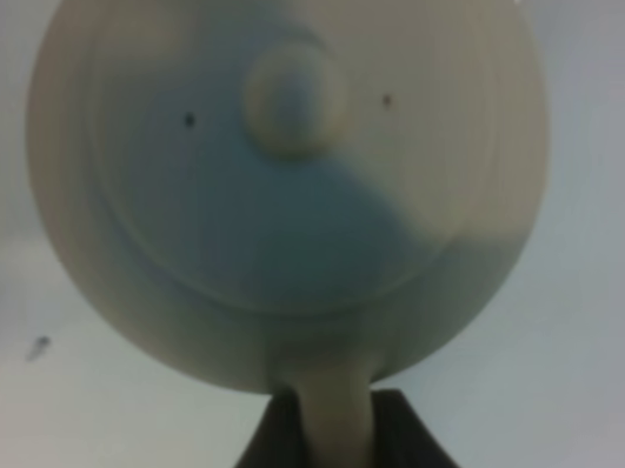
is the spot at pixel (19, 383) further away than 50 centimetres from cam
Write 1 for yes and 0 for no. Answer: 0
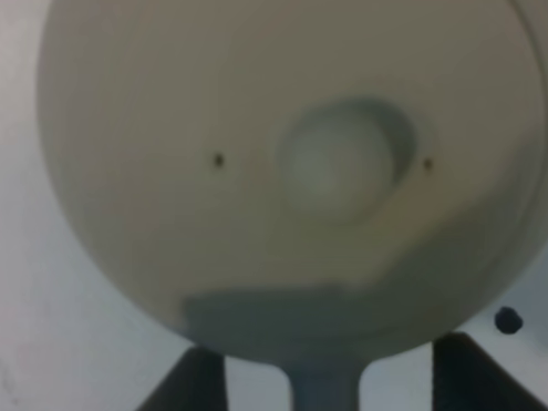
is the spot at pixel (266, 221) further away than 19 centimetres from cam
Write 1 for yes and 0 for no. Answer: 0
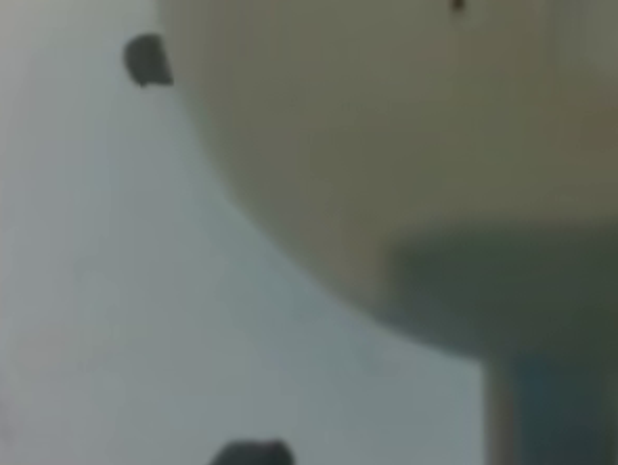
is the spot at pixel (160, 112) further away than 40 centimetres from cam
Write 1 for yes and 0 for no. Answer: 0
